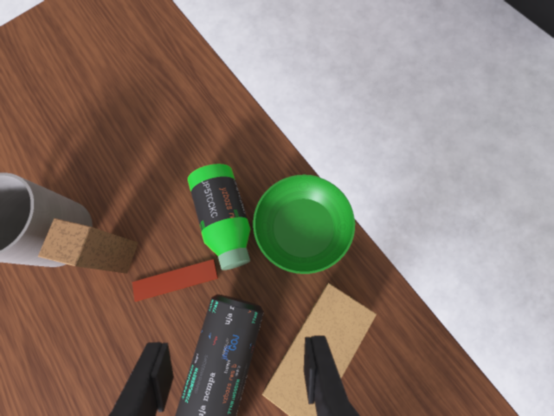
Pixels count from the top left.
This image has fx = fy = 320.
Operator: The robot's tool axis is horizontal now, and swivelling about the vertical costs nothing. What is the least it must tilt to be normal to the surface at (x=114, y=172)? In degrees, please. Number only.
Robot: 90
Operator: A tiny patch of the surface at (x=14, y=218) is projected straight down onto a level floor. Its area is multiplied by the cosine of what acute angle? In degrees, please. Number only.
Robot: 89
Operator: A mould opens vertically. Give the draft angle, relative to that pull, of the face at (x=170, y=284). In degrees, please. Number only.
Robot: 90
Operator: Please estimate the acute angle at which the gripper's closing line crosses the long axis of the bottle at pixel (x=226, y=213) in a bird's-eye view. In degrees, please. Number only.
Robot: 74
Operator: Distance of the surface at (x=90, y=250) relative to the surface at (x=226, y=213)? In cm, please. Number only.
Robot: 13
